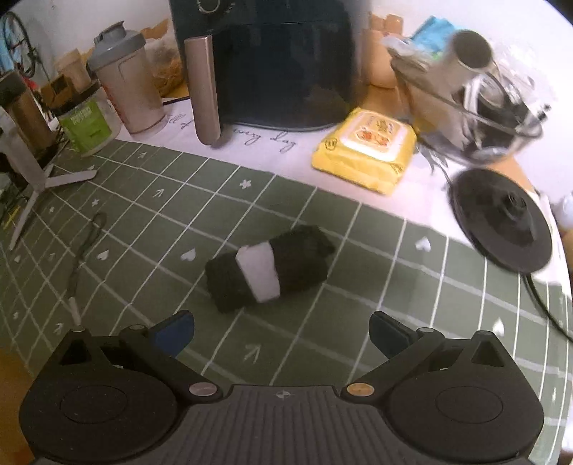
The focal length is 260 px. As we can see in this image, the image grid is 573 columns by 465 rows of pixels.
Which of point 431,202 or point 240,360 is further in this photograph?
point 431,202

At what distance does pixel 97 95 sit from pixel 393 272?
0.51m

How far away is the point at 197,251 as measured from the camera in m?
0.24

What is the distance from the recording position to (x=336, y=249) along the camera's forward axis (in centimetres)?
23.2

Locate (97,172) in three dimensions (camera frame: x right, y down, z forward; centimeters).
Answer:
(-29.5, -12.2, 34.0)

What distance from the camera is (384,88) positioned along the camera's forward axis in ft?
1.33

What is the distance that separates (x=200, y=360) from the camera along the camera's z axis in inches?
7.36

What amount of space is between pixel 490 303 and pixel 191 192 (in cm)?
32.8

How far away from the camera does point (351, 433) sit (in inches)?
1.68

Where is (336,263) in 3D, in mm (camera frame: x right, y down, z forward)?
(46, 12, 225)

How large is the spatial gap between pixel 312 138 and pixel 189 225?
18.6 centimetres

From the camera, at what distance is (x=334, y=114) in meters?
0.31

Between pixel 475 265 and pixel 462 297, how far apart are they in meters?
0.04

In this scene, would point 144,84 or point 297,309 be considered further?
point 144,84

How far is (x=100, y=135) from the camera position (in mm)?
365

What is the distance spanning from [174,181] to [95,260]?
0.441ft

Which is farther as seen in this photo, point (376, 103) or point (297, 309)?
point (376, 103)

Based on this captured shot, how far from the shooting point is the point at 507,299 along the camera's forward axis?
186 mm

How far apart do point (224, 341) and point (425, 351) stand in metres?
0.16

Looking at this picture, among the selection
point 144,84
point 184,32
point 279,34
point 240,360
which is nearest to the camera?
point 240,360

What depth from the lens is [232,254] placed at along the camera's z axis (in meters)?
0.20

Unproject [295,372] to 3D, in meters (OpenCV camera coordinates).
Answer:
(0.009, 0.088, 0.178)

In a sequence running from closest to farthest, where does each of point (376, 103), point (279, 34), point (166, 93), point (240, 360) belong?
point (240, 360) → point (279, 34) → point (376, 103) → point (166, 93)
